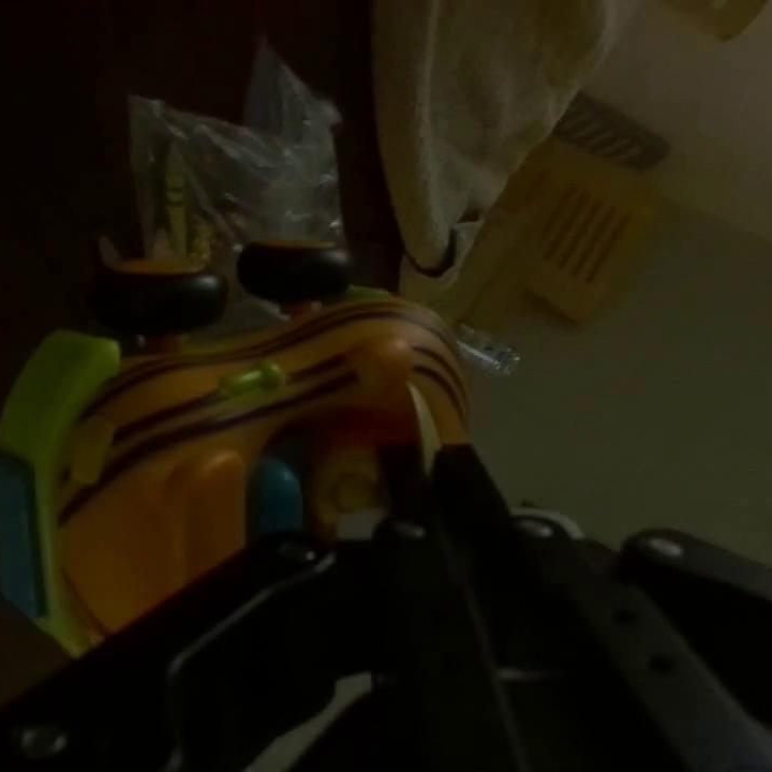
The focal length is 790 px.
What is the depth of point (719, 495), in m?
1.55
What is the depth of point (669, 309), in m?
1.63
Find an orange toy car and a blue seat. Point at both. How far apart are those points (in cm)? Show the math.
Orange toy car: pixel (198, 451), depth ≈ 14.5 cm
Blue seat: pixel (276, 496), depth ≈ 15.0 cm
Gap in the image plane ≈ 1.7 cm
Depth gap = 15.0 − 14.5 = 0.5 cm
Total distance = √(gap in the image plane² + depth gap²) = √(1.7² + 0.5²) = 1.8 cm
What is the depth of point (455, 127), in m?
0.57
